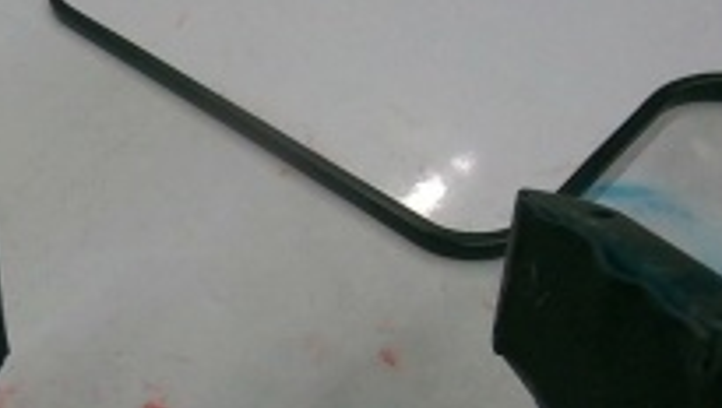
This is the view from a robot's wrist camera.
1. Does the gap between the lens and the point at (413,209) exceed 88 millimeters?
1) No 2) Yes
2) Yes
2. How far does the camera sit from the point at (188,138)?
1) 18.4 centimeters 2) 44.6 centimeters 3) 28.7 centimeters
1) 18.4 centimeters
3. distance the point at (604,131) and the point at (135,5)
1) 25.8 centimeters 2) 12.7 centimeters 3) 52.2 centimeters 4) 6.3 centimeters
2) 12.7 centimeters
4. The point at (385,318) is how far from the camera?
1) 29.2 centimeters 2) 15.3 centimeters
2) 15.3 centimeters
